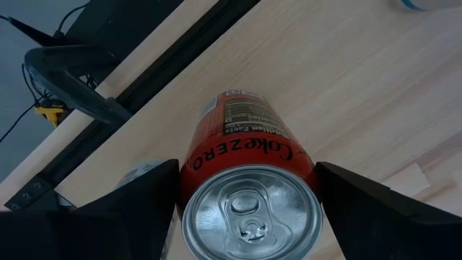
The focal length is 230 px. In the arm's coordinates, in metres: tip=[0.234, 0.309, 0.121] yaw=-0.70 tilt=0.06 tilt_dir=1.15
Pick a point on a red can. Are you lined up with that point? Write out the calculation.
Red can: pixel (248, 156)
Going straight down, the gripper lands at: (254, 173)
Gap right in the picture ≈ -0.004 m
Gap up in the picture ≈ 0.017 m
Picture right, in the arm's axes = (cos(yaw), sin(yaw)) = (cos(-0.70), sin(-0.70)) = (0.765, -0.644)
Picture up, in the arm's axes = (-sin(yaw), cos(yaw)) = (0.644, 0.765)
Move = gap right · picture right + gap up · picture up = -0.004 · (0.765, -0.644) + 0.017 · (0.644, 0.765) = (0.008, 0.016) m
New position = tip + move = (0.234, 0.309) + (0.008, 0.016) = (0.242, 0.325) m
Distance to move = √(0.008² + 0.016²) = 0.018 m
Lined up (within 0.02 m)? 0.018 < 0.02, so yes
